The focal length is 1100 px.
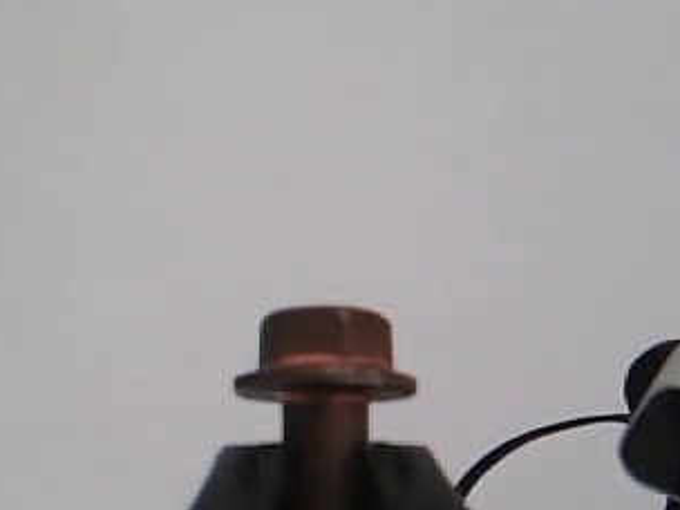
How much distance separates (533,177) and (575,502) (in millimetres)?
198

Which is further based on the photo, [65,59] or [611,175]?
[65,59]

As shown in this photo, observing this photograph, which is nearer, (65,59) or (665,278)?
(665,278)

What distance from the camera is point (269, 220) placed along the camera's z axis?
727mm

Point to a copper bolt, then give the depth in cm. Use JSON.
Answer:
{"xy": [327, 354], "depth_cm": 11.3}

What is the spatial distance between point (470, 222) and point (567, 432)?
0.140 m

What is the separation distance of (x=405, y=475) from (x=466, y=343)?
1.944 ft

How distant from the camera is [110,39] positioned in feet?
2.490

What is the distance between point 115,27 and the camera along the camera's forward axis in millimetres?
758

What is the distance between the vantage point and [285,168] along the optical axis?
725 millimetres

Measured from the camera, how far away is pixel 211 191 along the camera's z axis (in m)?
0.738

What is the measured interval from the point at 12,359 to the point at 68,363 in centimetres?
4.3

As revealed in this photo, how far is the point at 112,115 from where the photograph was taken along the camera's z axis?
757mm

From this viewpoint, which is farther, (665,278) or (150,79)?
(150,79)

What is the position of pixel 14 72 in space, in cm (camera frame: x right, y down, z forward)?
(-23.1, -13.0, 77.7)

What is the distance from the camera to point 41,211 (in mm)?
769

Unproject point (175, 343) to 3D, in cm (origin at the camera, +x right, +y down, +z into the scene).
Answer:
(-11.1, 5.9, 74.0)

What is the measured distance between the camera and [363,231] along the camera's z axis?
71.1cm
